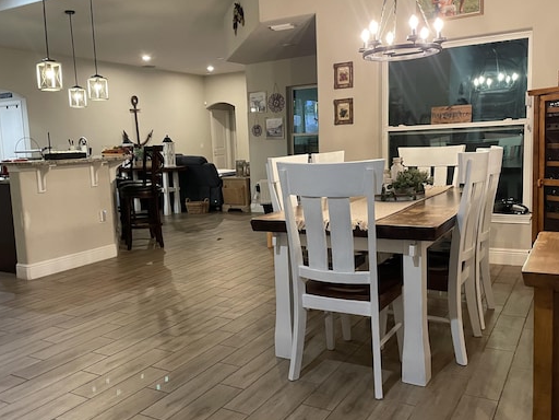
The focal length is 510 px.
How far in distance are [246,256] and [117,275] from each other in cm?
134

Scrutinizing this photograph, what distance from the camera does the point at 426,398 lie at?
2.30 m

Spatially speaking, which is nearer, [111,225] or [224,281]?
[224,281]

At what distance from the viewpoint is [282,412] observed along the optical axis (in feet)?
7.22

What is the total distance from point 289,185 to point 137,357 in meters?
1.37

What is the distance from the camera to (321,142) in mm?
5404

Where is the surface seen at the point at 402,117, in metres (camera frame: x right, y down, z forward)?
(1.21, -0.91, 5.10)

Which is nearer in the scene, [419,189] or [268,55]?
[419,189]

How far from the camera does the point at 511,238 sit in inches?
186

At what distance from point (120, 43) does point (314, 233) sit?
23.4 feet

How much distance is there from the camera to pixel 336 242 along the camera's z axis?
2.30 m

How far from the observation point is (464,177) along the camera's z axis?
254cm

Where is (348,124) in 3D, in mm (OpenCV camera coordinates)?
(702, -872, 5232)

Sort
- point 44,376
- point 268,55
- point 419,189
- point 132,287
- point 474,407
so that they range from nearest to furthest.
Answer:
point 474,407 < point 44,376 < point 419,189 < point 132,287 < point 268,55

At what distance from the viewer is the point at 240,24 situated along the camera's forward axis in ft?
20.1

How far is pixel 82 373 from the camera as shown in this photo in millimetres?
2646

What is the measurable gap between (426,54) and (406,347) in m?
2.04

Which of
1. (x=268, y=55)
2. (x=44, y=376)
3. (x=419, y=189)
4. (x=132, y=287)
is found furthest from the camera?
(x=268, y=55)

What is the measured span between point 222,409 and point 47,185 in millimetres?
3383

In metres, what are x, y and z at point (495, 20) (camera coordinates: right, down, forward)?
(1.85, -1.63, 4.48)

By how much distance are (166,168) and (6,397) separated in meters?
6.22

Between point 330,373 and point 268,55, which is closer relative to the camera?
point 330,373

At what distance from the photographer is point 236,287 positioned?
166 inches
